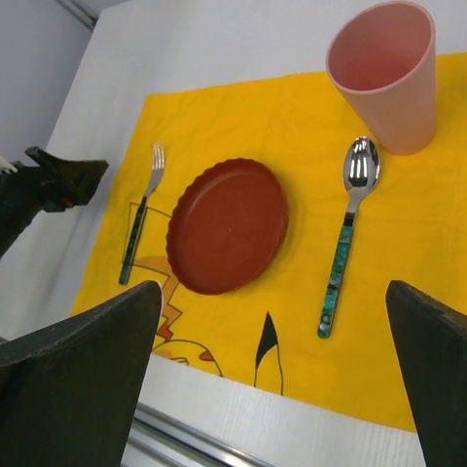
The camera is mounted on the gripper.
nearer of the cup @ [380, 60] and the red plate @ [229, 221]: The cup
the red plate @ [229, 221] width (real): 17.0 centimetres
line length the red plate @ [229, 221] to the cup @ [380, 60]: 24.7 centimetres
the yellow cloth @ [430, 231] depth from viewpoint: 36.1 centimetres
